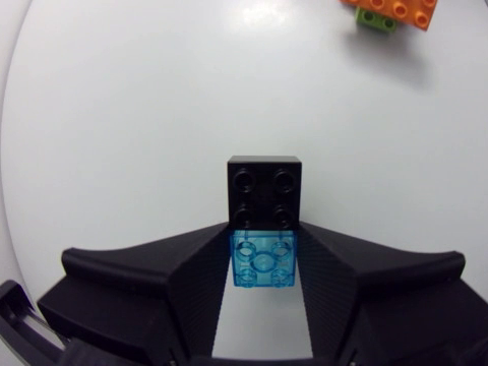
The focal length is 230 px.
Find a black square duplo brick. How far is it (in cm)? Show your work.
Location: (264, 177)
Endpoints: (264, 157), (264, 229)
Apparent span = 229 − 157 = 72 px
Physical span ≈ 3.3 cm
Depth = focal length × physical span / apparent span = 230 × 3.3 / 72 = 10.5 cm
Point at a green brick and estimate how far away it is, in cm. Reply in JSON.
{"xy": [368, 18], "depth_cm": 12.6}
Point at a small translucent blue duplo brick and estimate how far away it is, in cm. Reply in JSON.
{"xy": [262, 248], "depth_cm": 10.3}
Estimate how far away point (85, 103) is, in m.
0.187
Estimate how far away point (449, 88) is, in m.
0.135
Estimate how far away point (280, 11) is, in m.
0.154
